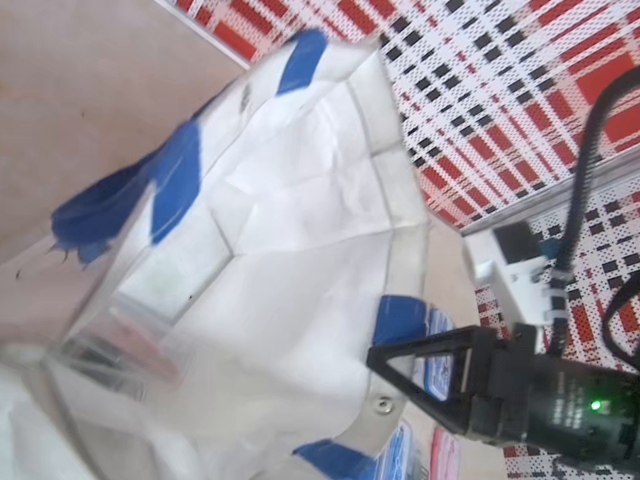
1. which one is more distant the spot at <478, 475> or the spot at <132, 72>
The spot at <478, 475>.
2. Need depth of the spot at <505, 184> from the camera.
950 millimetres.
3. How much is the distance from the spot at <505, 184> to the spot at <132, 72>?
779 millimetres.
